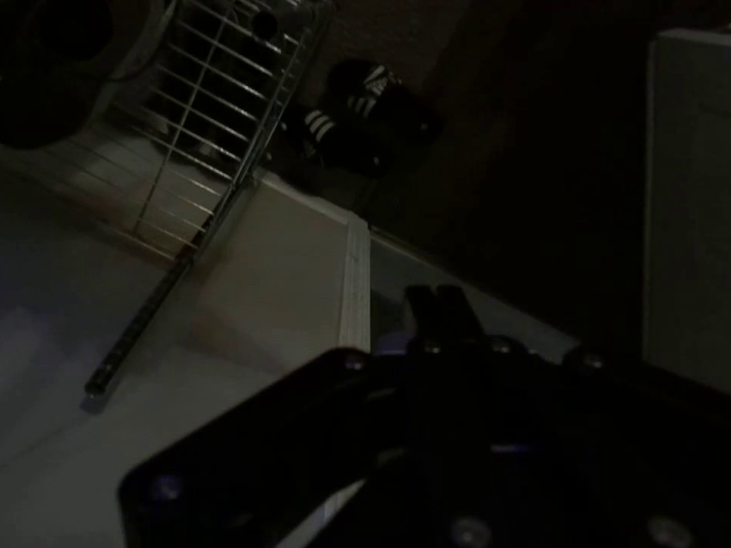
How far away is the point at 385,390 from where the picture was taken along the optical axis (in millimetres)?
123

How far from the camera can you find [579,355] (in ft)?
0.414

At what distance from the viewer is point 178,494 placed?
0.271 ft

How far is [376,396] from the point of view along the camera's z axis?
0.121m

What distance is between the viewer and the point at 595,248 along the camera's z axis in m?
1.130

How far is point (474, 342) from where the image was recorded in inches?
5.35

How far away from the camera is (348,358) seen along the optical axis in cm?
11.9

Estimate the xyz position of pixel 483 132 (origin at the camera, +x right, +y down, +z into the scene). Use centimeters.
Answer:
(21.5, -25.9, 103.7)

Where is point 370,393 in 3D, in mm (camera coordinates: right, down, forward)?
(1, 26, 120)

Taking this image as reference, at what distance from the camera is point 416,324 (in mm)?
147

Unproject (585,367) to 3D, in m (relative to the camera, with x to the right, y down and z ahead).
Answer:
(0.047, 0.020, 0.122)

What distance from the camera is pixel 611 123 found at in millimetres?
1027
